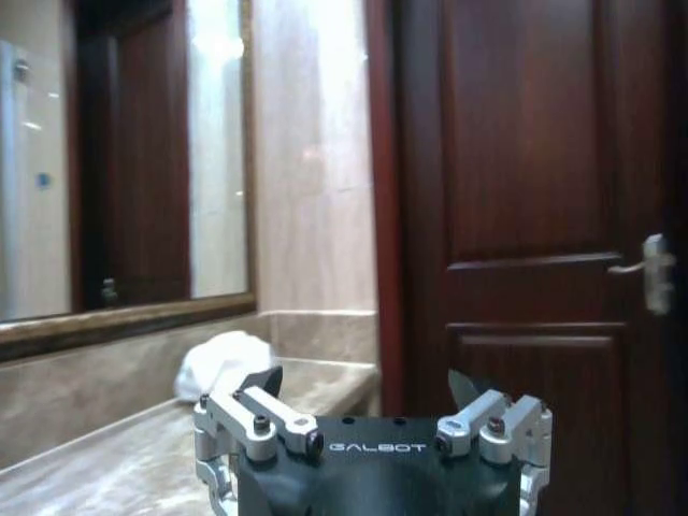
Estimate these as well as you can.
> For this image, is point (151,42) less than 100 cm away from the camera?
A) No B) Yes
A)
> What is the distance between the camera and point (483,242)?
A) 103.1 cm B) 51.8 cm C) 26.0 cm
A)
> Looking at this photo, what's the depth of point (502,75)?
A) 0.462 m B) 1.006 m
B)
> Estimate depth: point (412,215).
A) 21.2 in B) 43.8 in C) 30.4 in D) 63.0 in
B)
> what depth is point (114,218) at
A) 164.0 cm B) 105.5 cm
A)
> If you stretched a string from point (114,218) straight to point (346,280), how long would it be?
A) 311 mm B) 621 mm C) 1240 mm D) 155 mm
C)
